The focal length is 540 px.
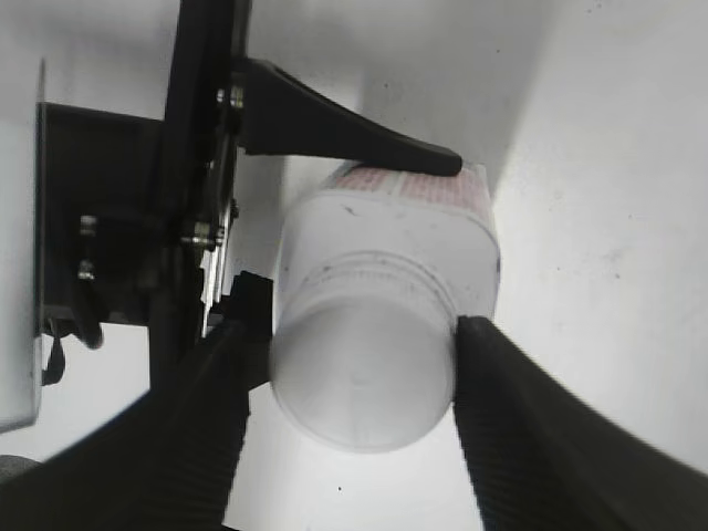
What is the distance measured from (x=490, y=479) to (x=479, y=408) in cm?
1.2

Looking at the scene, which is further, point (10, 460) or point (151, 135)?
point (10, 460)

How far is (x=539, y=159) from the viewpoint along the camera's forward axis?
0.694 ft

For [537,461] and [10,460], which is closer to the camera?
[537,461]

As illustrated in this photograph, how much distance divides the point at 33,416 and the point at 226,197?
77mm

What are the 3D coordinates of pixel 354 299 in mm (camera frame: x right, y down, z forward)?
(0, 11, 106)

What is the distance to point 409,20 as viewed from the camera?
8.10 inches

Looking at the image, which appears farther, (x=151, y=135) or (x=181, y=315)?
(x=181, y=315)

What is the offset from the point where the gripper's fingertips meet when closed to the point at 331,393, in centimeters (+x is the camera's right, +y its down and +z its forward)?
(-0.4, 0.5, -1.0)

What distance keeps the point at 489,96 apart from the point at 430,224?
102mm

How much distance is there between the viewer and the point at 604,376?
0.767 ft

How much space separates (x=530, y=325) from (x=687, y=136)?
0.094 meters

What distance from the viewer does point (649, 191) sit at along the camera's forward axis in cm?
20.5

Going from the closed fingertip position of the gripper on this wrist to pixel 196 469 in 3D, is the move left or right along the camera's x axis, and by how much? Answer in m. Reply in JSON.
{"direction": "left", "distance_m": 0.024}

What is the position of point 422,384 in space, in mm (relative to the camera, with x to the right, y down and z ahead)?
(13, 27, 105)

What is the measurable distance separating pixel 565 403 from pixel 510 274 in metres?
0.149

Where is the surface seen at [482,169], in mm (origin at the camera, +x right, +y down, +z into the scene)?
(50, -30, 214)

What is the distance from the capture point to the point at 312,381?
11.1 cm

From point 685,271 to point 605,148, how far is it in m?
0.058

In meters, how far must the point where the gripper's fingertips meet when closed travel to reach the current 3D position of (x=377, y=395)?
0.015

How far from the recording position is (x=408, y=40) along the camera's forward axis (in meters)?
0.208

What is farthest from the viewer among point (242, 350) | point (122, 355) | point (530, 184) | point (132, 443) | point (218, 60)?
point (122, 355)

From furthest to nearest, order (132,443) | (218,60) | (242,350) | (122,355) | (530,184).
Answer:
(122,355) > (530,184) > (218,60) > (242,350) > (132,443)

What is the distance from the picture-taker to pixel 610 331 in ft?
0.744

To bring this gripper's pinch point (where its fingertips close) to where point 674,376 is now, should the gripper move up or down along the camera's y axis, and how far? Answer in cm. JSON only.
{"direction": "down", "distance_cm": 2.9}

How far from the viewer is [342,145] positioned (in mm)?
154

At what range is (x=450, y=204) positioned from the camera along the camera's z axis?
0.135 m
